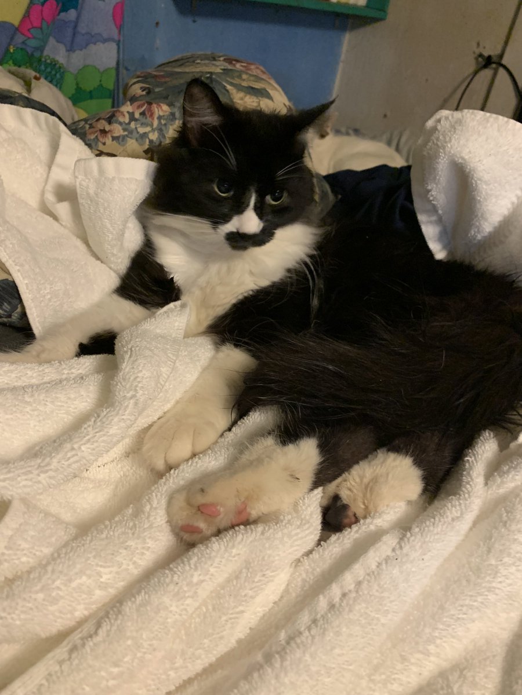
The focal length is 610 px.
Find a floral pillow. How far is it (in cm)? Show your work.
Location: (167, 97)
Endpoints: (75, 134), (265, 72)
Span in pixels = √((265 - 75)² + (134 - 72)²) = 200 px
True span ≈ 30.0 cm
Depth = focal length · true span / span in pixels = 610 · 30.0 / 200 = 91.5 cm
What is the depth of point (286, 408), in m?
0.595
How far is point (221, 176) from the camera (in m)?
0.711
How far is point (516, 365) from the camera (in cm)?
58.3
